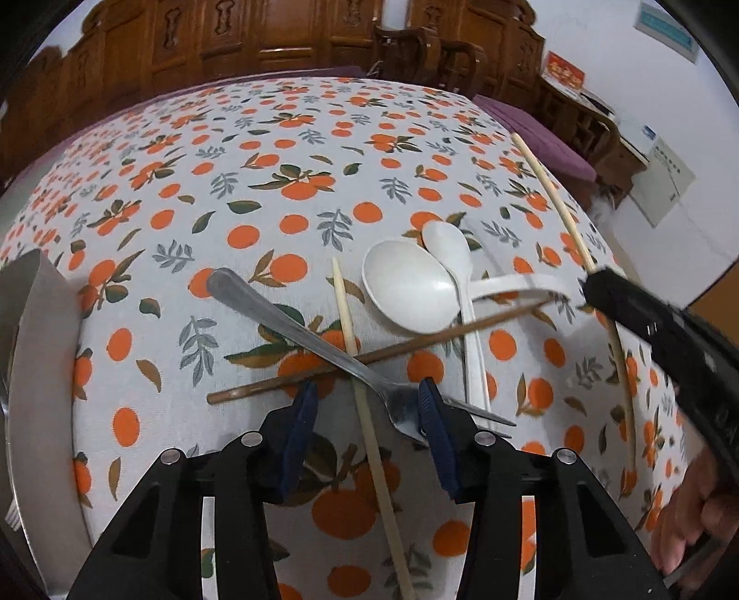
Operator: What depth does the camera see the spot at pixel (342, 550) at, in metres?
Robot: Close to 0.093 metres.
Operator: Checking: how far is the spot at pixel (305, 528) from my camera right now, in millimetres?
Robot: Roughly 96 millimetres.
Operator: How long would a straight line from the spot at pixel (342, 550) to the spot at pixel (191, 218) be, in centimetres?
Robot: Roughly 22.4 centimetres.
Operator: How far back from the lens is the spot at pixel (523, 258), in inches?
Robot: It's about 7.9 inches away.
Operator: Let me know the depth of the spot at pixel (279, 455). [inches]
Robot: Approximately 2.8 inches.
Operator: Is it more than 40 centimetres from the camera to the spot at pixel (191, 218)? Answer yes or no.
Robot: No
